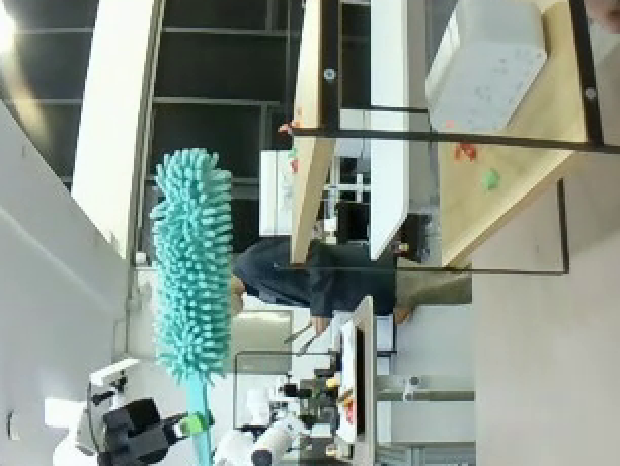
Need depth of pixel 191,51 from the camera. about 242.4 in
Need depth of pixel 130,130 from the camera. about 227.4 in
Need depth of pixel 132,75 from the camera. about 228.8 in
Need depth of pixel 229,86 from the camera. about 243.1 in
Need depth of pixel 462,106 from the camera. about 24.3 in
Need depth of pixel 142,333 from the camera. about 232.1 in
